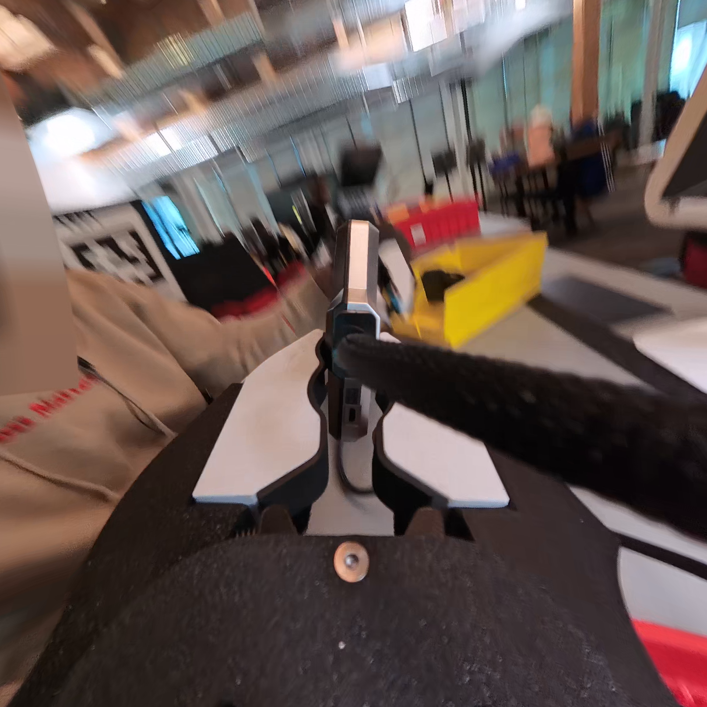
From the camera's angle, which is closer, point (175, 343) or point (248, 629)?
point (248, 629)

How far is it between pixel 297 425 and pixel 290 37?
4332 mm

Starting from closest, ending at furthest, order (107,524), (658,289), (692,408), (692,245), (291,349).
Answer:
(692,408) → (107,524) → (291,349) → (658,289) → (692,245)

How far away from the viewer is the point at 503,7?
12.510ft

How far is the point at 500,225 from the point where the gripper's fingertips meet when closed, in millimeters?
1000

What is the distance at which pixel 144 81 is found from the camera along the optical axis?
2.987 meters

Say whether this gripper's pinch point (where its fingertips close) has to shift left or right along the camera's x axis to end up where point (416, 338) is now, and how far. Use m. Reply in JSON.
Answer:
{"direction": "right", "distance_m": 0.121}

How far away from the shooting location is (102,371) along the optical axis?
37.0 cm

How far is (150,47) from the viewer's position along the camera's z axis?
2.853 m

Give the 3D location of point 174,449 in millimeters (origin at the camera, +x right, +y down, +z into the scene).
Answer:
(-44, 23, 72)

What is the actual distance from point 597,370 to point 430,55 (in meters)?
5.477

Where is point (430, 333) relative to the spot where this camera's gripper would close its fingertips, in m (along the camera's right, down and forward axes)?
(0.136, -0.027, 0.378)

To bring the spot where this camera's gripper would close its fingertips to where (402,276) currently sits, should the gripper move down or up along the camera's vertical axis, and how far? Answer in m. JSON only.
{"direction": "up", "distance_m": 0.071}

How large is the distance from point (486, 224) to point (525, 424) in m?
1.138

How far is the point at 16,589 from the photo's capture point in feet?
0.828

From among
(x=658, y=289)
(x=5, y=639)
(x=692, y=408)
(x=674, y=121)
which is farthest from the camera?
(x=674, y=121)

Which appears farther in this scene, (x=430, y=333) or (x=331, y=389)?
(x=430, y=333)

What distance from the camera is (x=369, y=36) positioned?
3860mm

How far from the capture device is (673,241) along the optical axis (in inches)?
87.97

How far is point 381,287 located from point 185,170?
5.831 m

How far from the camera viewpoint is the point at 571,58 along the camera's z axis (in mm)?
4234

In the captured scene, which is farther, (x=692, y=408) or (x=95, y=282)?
(x=95, y=282)

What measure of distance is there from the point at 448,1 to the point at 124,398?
218.97 inches

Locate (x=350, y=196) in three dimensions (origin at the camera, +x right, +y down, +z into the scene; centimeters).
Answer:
(-0.3, -17.4, 32.8)

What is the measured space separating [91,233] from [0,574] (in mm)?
734

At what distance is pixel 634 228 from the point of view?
269.7 centimetres

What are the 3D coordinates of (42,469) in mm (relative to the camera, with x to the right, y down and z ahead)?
(-298, 111, 284)
